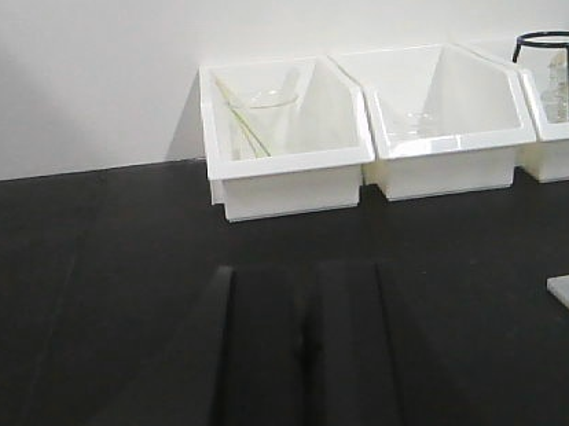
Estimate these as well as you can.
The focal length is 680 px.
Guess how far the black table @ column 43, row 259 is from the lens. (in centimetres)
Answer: The black table @ column 43, row 259 is at a depth of 61.7 centimetres.
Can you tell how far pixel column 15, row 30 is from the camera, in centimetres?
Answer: The depth of pixel column 15, row 30 is 76.0 centimetres.
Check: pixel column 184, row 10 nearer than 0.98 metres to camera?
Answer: Yes.
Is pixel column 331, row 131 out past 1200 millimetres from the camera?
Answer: No.
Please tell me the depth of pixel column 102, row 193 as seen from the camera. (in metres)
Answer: The estimated depth of pixel column 102, row 193 from the camera is 0.759 metres.
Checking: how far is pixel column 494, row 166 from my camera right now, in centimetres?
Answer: Pixel column 494, row 166 sits 66.6 centimetres from the camera.
